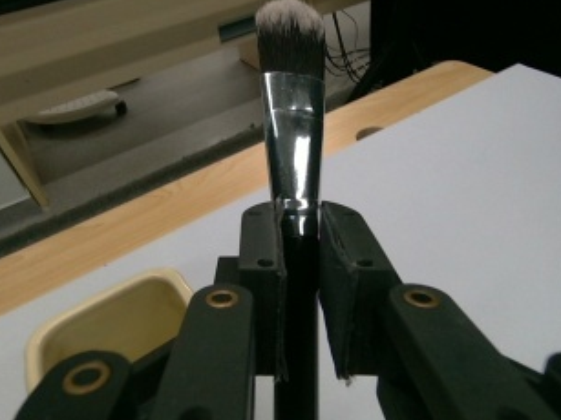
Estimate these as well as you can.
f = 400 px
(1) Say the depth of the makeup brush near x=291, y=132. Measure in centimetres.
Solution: about 10 centimetres
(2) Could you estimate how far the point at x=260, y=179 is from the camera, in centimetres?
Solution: about 45 centimetres
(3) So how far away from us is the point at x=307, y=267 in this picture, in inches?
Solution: about 4 inches
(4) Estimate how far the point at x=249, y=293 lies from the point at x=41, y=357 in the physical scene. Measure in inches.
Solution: about 6 inches
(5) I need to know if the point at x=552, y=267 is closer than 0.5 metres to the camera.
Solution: yes
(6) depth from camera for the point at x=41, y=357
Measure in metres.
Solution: about 0.17 metres
